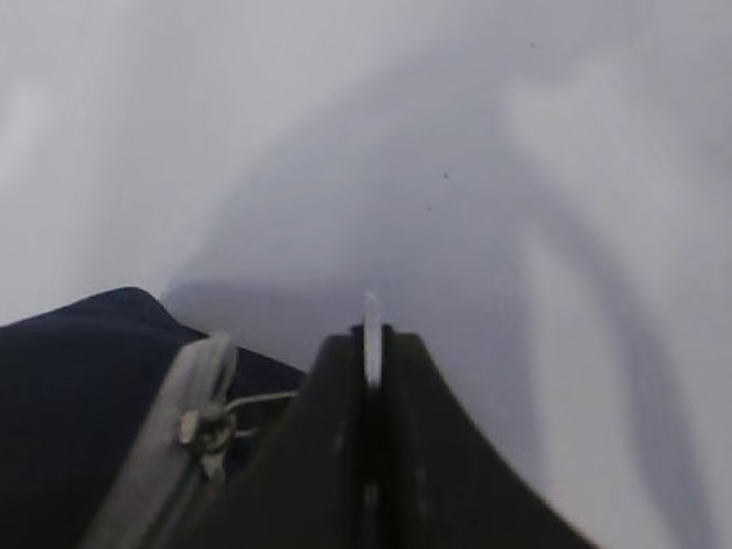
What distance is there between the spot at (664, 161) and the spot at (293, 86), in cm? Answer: approx 11.6 cm
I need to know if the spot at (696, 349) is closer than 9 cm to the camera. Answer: No.
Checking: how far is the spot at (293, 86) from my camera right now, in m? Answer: Around 0.257 m.
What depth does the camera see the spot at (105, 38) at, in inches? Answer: The depth is 10.9 in.
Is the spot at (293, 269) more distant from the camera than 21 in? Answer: No.
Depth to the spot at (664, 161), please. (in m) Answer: Roughly 0.226 m.
